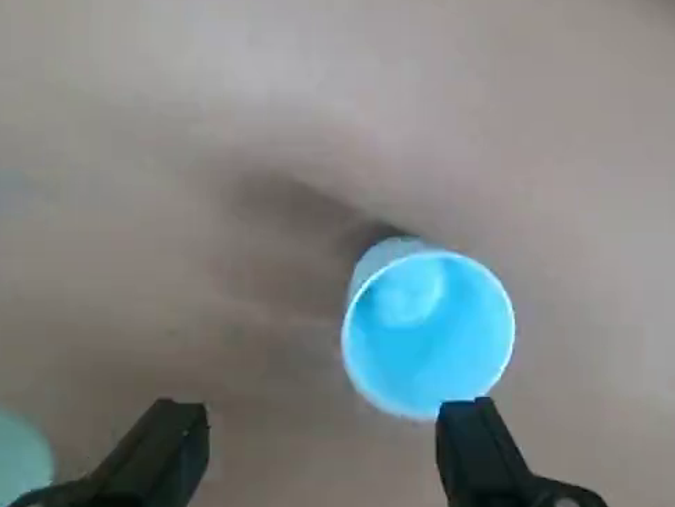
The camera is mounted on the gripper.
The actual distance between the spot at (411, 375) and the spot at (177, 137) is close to 6.9 inches.
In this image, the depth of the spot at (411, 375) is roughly 10.6 inches.
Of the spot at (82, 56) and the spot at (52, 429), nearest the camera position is the spot at (82, 56).
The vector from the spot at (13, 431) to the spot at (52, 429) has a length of 0.8 inches.
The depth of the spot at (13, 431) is 12.4 inches.
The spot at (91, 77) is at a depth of 11.1 inches.
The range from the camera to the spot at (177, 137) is 11.4 inches.
